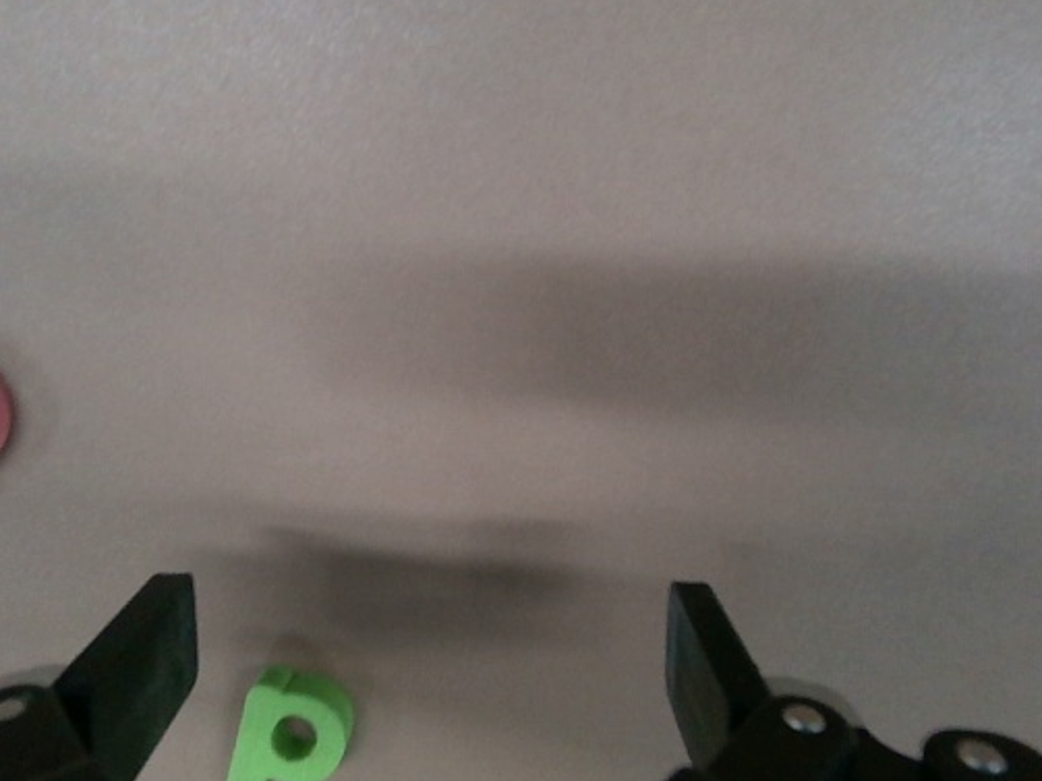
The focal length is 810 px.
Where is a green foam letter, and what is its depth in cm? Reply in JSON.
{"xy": [295, 732], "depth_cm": 18.9}
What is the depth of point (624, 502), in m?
0.176
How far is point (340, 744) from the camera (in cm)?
18.3
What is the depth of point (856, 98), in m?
0.159
